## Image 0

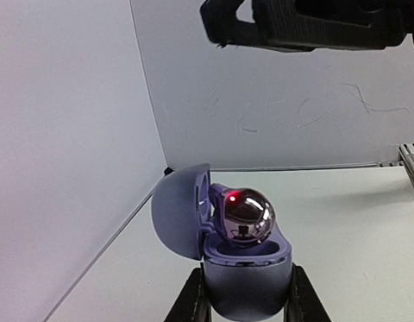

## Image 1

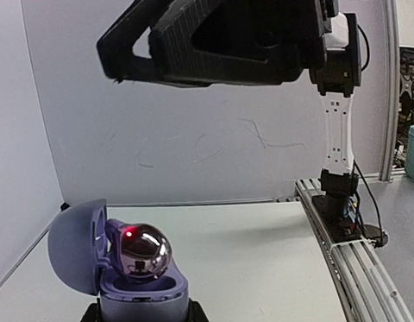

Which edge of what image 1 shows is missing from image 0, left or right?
right

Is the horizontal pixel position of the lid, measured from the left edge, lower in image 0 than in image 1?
no

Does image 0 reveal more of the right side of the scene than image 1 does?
no

